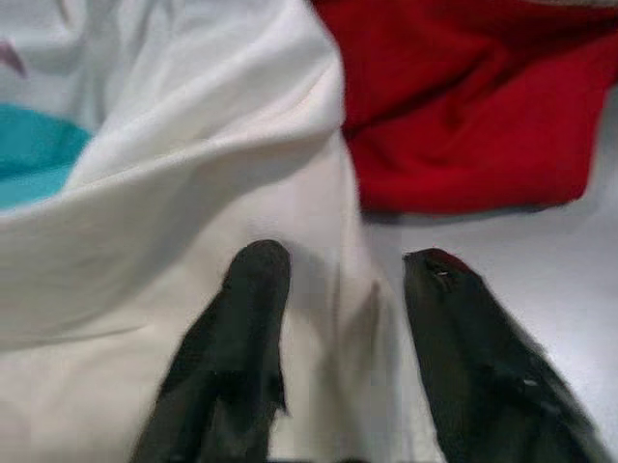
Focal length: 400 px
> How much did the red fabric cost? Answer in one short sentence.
I can't tell its price from the photo.
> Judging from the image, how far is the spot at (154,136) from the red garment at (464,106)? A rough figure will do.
Approximately 12cm.
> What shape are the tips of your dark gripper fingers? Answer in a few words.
Narrow and rounded
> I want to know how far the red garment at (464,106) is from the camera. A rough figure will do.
That's 15cm.
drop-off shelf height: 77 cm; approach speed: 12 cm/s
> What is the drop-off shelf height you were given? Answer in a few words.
77 cm
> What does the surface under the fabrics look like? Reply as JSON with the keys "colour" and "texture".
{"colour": "light grey", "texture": "smooth"}
